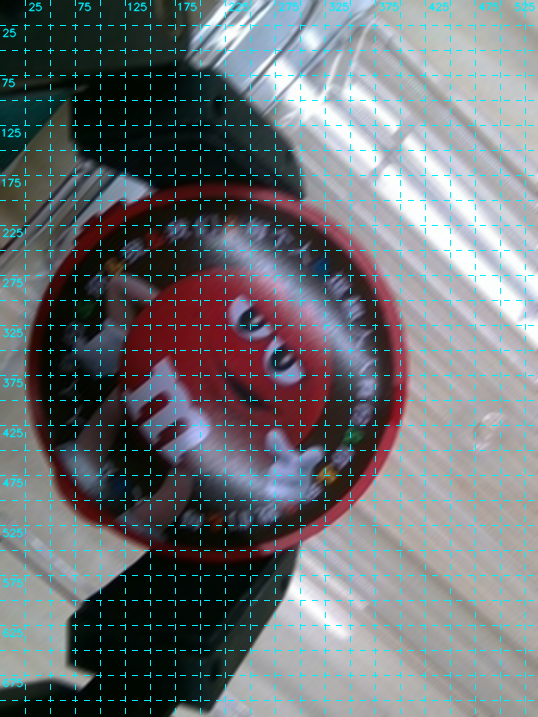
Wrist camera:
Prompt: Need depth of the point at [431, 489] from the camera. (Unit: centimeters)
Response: 17.2 cm

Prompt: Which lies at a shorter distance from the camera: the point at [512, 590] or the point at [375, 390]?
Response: The point at [375, 390]

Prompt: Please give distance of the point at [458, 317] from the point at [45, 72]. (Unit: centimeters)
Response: 14.8 cm

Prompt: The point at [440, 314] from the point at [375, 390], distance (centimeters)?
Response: 10.5 cm

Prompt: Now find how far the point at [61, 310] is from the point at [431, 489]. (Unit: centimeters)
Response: 14.4 cm

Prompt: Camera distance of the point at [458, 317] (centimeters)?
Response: 16.6 cm

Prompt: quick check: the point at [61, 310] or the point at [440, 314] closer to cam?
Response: The point at [61, 310]

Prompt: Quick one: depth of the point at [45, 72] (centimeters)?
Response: 4.7 cm

